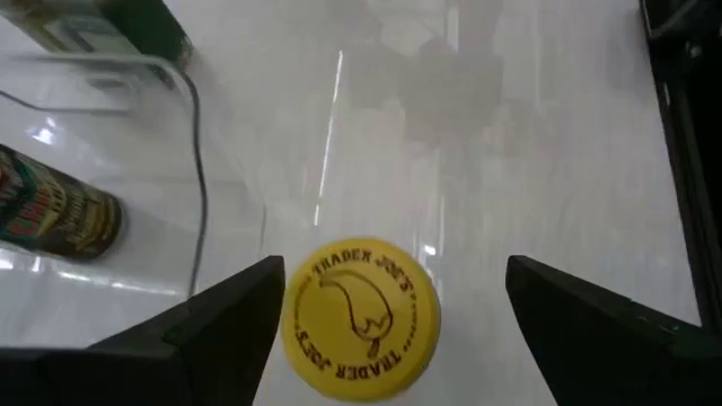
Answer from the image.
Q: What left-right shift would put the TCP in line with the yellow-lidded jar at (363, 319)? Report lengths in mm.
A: Left: 10mm
